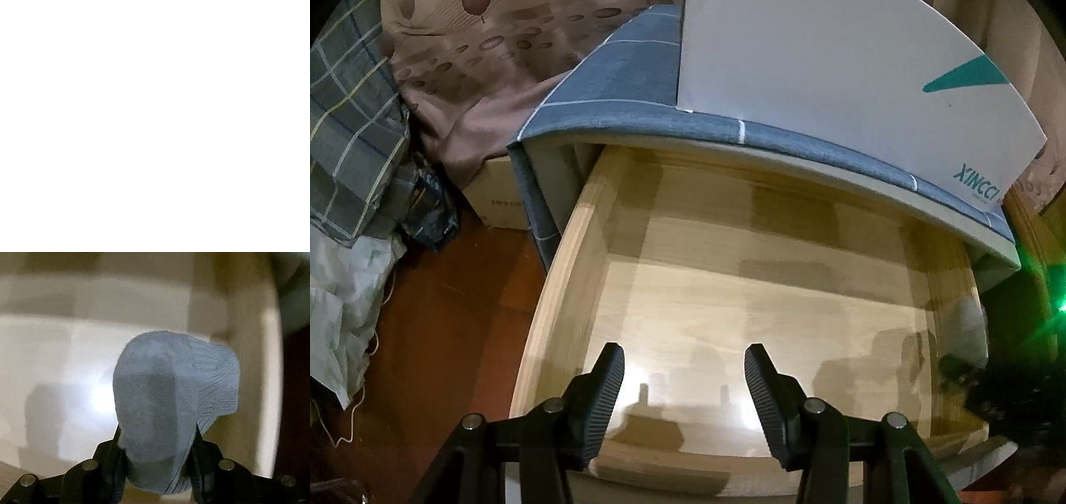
range the underwear near (x=173, y=399) to the point at (x=214, y=279) (cm) = 20.3
distance from camera to the underwear near (x=173, y=399) (cm) = 9.4
the point at (x=25, y=453) camera distance (cm) = 18.6
shallower of the point at (x=209, y=451) and the point at (x=204, y=261) = point at (x=209, y=451)
sensor-to-point at (x=214, y=279) distance (cm) = 23.3
the point at (x=136, y=435) camera depth (cm) = 9.6
the point at (x=142, y=436) range from camera (cm) = 9.5
